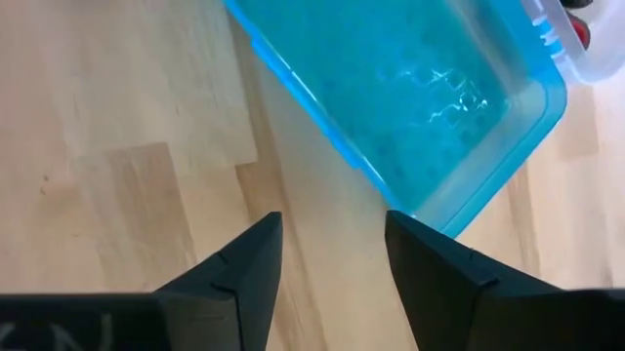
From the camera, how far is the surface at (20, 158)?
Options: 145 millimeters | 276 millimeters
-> 145 millimeters
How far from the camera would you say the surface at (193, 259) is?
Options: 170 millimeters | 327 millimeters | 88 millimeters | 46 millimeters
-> 170 millimeters
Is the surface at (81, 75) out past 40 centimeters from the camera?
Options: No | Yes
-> No
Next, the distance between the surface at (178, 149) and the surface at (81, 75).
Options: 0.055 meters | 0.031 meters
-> 0.055 meters
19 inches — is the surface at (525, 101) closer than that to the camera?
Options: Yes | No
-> Yes
